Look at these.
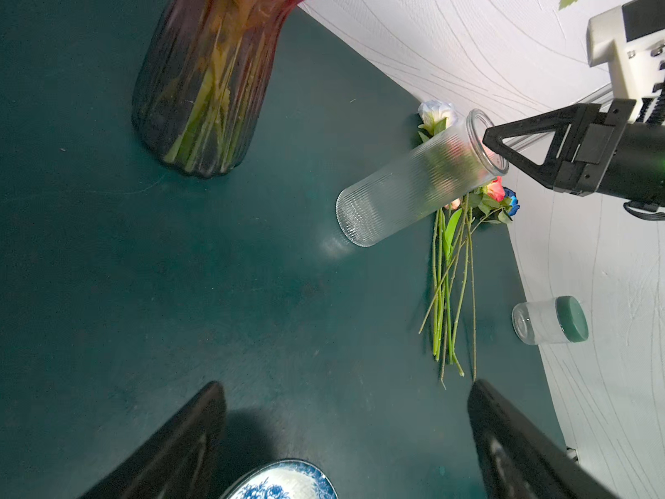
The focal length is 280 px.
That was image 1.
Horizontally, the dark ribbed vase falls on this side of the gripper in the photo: left
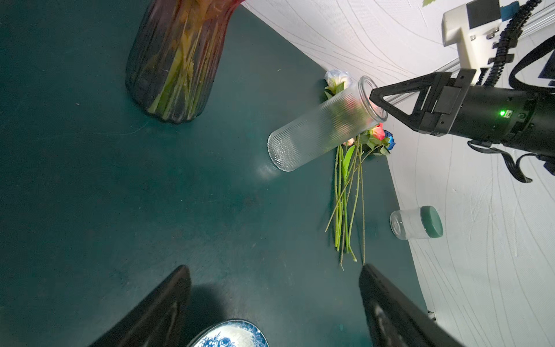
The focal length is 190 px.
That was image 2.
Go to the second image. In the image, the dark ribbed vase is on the left.
